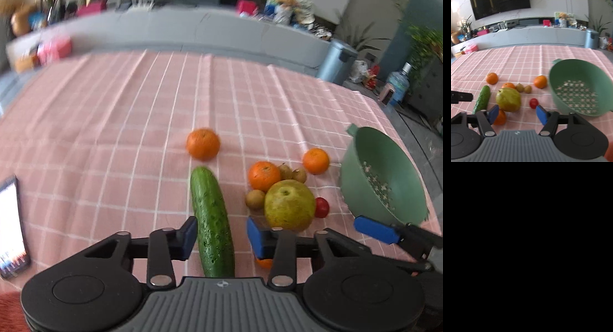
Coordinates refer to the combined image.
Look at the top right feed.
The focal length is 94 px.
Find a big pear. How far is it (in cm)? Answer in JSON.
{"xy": [508, 99], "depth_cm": 21.1}
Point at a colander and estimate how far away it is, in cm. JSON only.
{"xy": [581, 87], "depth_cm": 26.0}
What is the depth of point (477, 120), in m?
0.07
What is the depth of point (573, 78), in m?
0.28
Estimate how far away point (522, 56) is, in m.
0.46
